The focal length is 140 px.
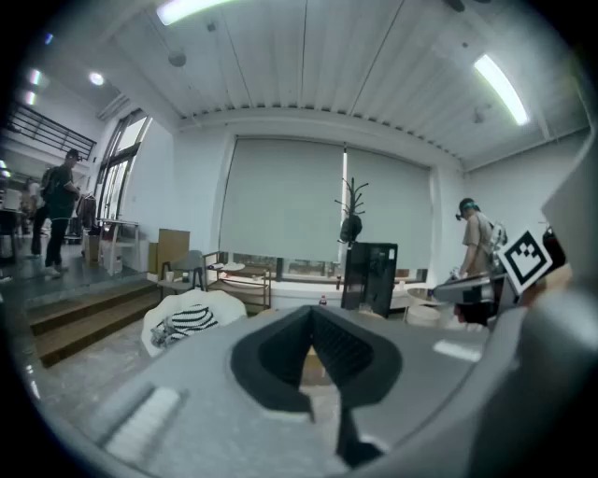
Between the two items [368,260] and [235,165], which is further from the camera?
[235,165]

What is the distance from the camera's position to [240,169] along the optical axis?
1.77 metres

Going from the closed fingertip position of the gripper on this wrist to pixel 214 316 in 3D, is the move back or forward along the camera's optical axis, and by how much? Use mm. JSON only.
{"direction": "forward", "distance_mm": 863}

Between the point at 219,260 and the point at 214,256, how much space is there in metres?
0.35

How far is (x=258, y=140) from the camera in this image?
1.79 m

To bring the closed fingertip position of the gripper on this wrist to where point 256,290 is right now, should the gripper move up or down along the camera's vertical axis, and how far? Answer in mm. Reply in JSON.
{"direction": "down", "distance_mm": 521}

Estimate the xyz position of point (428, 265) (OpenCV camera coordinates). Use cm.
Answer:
(211.8, 53.7, 193.6)

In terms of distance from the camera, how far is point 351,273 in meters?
1.36

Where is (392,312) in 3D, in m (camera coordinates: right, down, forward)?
(1.195, 1.061, 1.591)

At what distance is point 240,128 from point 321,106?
117.7cm

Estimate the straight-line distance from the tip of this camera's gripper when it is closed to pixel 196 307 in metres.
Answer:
1.28

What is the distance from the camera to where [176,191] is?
154.1 centimetres

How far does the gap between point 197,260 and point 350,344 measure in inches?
73.84

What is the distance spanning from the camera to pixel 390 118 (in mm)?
1467

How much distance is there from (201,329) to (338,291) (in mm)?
1473

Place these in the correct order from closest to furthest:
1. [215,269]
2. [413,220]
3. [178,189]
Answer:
[215,269] → [178,189] → [413,220]

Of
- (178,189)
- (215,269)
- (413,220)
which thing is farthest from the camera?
(413,220)

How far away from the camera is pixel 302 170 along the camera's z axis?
1823 mm

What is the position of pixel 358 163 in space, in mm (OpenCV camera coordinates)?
(781, -1034, 1867)

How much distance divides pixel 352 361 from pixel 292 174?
77.77 inches

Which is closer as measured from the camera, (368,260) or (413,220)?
(368,260)

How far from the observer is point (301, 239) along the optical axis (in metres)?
1.82

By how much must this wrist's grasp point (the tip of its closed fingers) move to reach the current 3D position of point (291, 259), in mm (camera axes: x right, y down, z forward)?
(-174, 269, 1709)

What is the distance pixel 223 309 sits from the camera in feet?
3.41

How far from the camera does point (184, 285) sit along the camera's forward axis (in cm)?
112.3

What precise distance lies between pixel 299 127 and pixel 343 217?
4.599 feet
